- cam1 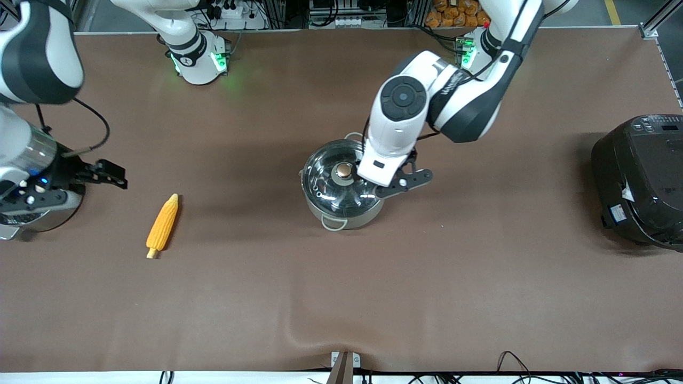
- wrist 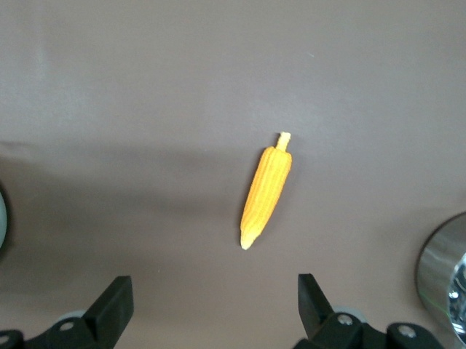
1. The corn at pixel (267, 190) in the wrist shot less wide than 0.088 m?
Yes
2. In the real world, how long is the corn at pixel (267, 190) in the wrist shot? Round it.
0.21 m or so.
